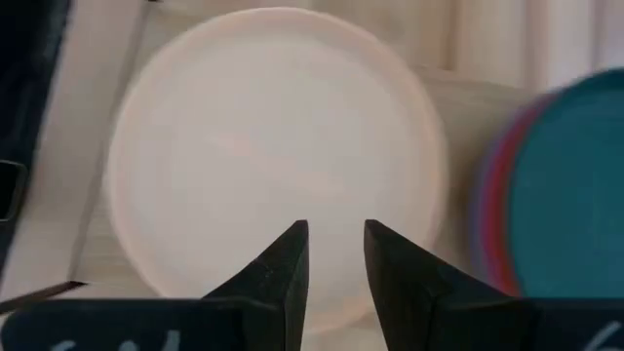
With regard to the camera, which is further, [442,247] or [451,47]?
[451,47]

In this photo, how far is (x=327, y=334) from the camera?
20.5 centimetres

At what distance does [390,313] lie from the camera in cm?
8.1

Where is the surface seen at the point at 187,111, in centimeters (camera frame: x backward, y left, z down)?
(-20.4, 8.0, -4.3)

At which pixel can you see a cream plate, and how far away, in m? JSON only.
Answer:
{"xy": [273, 155], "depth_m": 0.212}

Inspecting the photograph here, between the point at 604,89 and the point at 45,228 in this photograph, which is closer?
the point at 604,89

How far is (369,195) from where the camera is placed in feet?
0.703

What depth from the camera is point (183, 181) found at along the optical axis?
0.666 ft

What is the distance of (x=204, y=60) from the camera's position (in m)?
0.202

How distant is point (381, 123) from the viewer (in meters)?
0.211

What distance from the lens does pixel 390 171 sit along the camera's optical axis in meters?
0.214

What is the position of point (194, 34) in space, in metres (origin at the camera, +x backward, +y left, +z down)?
(-0.190, 0.070, -0.086)

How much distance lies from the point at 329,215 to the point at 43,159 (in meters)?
0.220

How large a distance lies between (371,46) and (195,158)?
13.1cm

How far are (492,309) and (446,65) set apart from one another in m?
0.286

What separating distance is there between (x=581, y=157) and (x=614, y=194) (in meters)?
0.033

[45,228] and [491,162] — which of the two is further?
[45,228]

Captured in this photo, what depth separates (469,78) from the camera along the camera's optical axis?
23.6 centimetres
